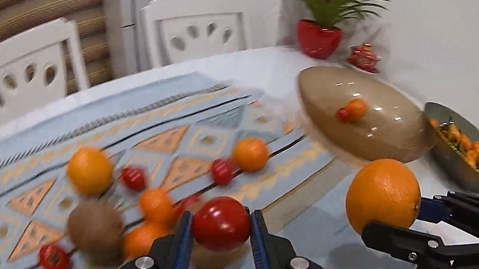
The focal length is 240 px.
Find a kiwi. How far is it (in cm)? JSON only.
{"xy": [95, 227], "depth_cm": 18.1}
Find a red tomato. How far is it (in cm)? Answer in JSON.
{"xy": [221, 223], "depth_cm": 10.8}
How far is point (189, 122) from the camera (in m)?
0.353
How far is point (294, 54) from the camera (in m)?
0.709
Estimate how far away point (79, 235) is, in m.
0.177
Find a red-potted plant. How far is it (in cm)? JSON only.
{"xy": [319, 36], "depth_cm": 63.0}
